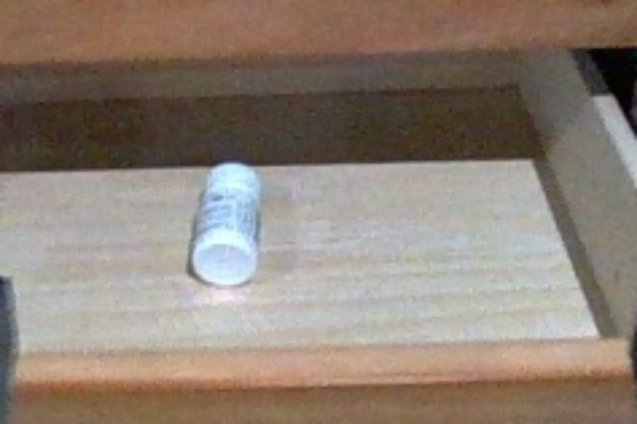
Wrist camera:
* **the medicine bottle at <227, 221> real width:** 30 millimetres
